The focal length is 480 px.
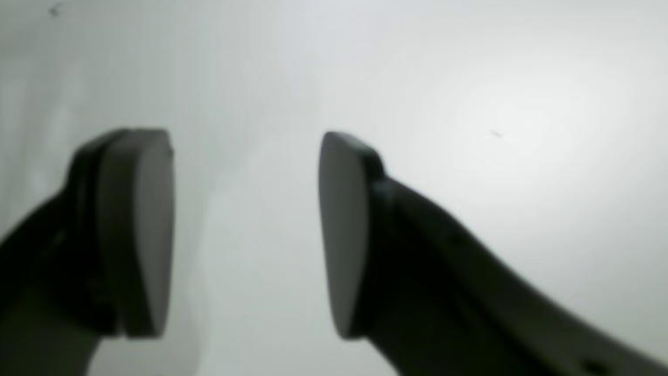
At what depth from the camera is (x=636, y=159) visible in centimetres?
28.0

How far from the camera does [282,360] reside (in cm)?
20.3

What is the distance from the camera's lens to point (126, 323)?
87 millimetres

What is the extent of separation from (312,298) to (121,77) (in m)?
0.126

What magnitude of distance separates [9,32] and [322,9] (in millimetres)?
139

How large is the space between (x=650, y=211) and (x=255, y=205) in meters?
0.207

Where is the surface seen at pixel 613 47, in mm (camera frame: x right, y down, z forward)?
(144, -73, 286)

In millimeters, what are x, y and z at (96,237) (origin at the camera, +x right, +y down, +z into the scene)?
(-39, 8, 75)

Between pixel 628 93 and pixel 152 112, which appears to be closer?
pixel 152 112

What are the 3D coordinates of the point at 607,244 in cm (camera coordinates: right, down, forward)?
(13.4, 2.9, 26.7)

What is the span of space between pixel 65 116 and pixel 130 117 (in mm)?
26

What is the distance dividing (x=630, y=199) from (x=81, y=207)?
277mm

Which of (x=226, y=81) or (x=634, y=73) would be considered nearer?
(x=226, y=81)

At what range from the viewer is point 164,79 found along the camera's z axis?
0.201m

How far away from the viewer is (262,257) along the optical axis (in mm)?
205

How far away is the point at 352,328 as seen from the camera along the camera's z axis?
9.5 cm

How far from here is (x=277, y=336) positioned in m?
0.204

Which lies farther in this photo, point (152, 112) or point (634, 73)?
point (634, 73)

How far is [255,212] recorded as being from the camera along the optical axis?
0.679 feet

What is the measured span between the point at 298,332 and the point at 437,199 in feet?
0.300

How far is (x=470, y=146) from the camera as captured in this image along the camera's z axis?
24.9 cm
